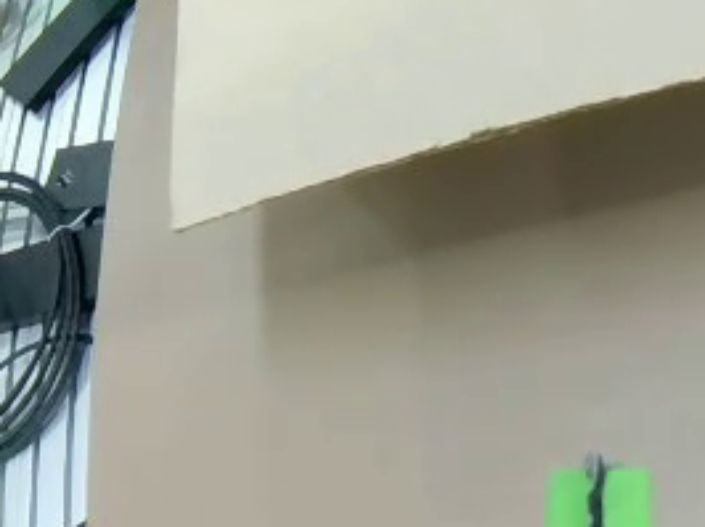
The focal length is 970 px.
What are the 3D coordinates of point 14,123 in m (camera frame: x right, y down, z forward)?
(-0.305, -0.123, 0.824)

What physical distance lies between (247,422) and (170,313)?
0.255 ft

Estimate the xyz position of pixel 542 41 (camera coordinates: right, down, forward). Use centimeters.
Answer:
(6.4, -7.7, 32.1)

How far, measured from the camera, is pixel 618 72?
303mm

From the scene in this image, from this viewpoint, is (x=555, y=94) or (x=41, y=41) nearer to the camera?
(x=555, y=94)

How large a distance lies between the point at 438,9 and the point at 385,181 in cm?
11.6

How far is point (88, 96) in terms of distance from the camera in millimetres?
785

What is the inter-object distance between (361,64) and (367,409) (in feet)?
0.466

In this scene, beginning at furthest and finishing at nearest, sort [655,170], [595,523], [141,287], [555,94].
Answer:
[141,287] > [655,170] > [555,94] > [595,523]

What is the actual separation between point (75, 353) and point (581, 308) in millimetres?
404

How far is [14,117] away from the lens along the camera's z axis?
32.51 inches

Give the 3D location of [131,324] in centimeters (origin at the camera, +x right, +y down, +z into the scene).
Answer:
(-11.2, 3.0, 47.5)

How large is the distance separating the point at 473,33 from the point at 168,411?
225 mm

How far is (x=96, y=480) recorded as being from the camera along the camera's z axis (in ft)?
1.450

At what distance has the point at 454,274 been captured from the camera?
40.7 cm

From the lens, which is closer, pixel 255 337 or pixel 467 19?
pixel 467 19

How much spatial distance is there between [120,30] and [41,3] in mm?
125

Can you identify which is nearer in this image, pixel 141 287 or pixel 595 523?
pixel 595 523

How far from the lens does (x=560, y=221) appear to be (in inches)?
15.58

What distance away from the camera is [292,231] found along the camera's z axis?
0.455 meters

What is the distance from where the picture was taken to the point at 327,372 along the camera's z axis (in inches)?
16.32

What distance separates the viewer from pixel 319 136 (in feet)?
1.113

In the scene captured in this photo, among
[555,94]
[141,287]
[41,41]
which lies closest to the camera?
[555,94]
